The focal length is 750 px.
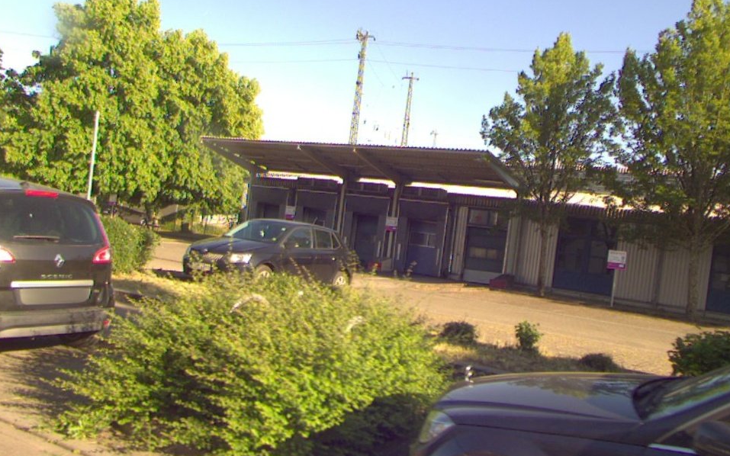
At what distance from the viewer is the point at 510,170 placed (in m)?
26.5

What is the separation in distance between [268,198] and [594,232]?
16.9 metres

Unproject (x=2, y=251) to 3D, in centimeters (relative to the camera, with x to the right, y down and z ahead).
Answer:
(-312, 20, 657)

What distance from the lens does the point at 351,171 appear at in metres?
36.6

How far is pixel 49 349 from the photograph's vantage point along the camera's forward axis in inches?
305

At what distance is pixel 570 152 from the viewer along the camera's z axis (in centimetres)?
2648

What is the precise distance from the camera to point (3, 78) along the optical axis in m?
49.1

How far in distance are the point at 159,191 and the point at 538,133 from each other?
26.7 m

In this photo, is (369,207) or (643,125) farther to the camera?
(369,207)

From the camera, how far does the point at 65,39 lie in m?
42.8

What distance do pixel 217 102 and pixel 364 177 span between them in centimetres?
1467

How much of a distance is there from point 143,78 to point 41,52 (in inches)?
319

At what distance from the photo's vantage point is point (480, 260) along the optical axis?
33207 millimetres

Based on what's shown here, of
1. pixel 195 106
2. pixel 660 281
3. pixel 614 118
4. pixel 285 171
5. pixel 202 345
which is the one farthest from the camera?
pixel 195 106

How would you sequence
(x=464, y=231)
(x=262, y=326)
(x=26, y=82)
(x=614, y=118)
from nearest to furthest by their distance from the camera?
(x=262, y=326)
(x=614, y=118)
(x=464, y=231)
(x=26, y=82)

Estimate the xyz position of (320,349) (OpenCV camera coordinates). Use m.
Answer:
(-0.28, 0.75, 4.81)

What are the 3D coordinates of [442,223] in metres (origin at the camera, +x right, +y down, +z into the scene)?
(3.46, -0.17, 33.53)

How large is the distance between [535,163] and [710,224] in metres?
5.91

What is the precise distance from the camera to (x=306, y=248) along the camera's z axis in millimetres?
14737

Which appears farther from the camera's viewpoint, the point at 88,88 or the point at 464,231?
the point at 88,88

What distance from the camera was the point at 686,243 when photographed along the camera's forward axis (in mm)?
28353

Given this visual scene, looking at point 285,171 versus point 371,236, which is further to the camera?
point 285,171

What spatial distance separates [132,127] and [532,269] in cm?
2362
